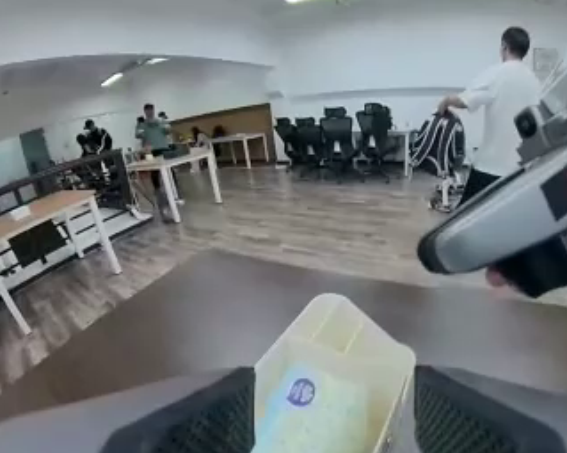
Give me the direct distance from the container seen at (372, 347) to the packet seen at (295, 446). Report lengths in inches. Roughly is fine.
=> about 6in
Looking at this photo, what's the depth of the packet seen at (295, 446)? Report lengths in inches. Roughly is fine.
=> about 6in
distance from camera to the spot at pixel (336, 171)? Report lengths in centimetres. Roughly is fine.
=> about 450cm
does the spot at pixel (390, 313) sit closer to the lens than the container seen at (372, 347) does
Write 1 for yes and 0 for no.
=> 0
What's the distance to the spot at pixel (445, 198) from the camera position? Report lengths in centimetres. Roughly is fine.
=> about 263cm
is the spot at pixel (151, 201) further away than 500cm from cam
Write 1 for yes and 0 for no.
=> 0
